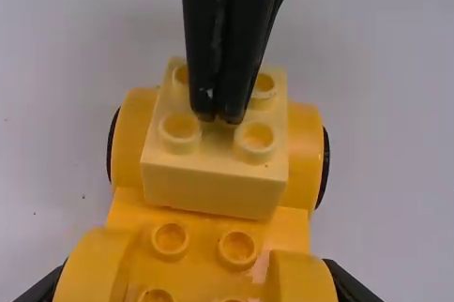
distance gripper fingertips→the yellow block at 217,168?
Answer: around 1.4 in
